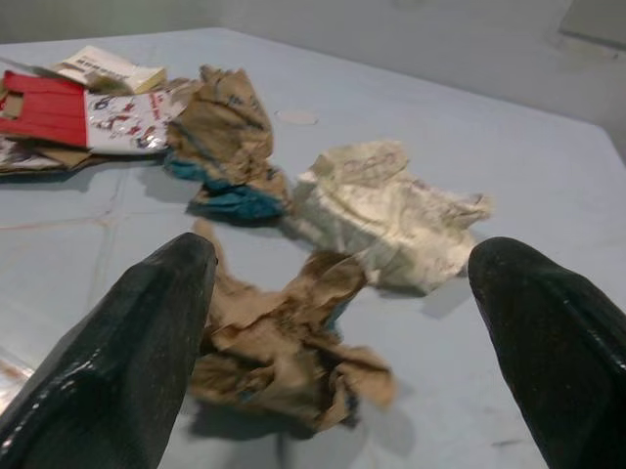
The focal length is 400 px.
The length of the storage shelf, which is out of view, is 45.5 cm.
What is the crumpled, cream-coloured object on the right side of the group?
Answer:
It is a crumpled piece of paper.
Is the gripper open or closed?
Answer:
It is open.
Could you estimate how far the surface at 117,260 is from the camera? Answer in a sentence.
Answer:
The surface at 117,260 appears at a camera distance of 22cm.
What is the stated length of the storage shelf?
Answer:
45.5 cm
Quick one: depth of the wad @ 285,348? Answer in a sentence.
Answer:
Relative to the camera, the wad @ 285,348 sits at a depth of 14cm.
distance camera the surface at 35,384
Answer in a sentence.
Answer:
Measured from the camera, the surface at 35,384 is 5cm away.
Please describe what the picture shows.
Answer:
The picture shows two dark gripper fingers in front of a pale surface on which crumpled brown and cream paper lies near a pile of flattened, printed packaging with a red section.
